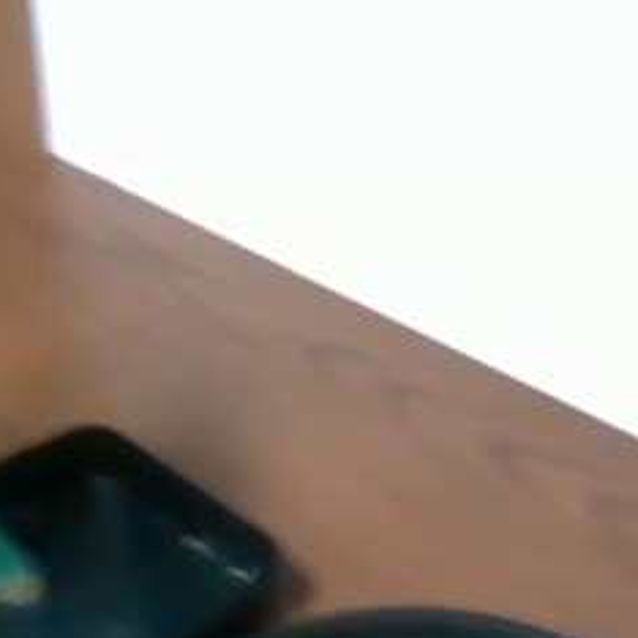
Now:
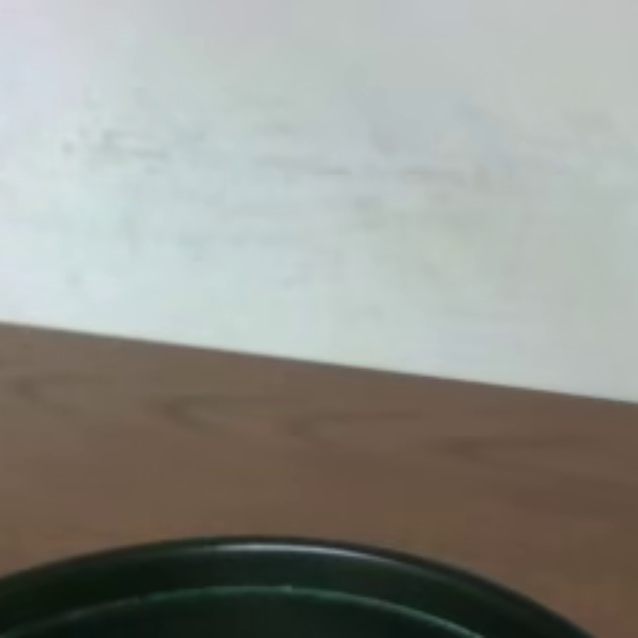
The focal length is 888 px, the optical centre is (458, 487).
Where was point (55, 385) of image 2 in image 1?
[410, 399]
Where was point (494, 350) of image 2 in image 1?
out of view
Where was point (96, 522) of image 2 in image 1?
[429, 561]
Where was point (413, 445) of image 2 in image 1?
out of view
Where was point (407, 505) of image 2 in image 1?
out of view
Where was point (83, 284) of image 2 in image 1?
[449, 304]
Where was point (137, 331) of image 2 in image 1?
[481, 354]
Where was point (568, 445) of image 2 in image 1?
out of view
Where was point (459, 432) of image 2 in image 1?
out of view
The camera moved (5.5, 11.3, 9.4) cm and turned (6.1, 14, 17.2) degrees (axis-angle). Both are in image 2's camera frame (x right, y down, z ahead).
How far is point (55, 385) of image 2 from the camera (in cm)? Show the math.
Match in image 1: (410, 399)
Lens distortion: small
Corrected for the turn = (410, 399) rotated by (-6.1, -14, -17.2) degrees = (178, 543)
Parallax in y = 543 - 385 = 158 px
Pixels from centre = 543 - 487 = 56 px
Depth = (focal length · move down - pixels from centre · move ahead) / parallax = (888 · 11.3 - 56 · 9.4) / 158 = (10034.4 - 526.4) / 158 = 9508 / 158 = 60.2 cm
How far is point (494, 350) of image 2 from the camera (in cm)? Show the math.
Match in image 1: out of view, so can't triangulate
Depth ≈ 61.1 cm
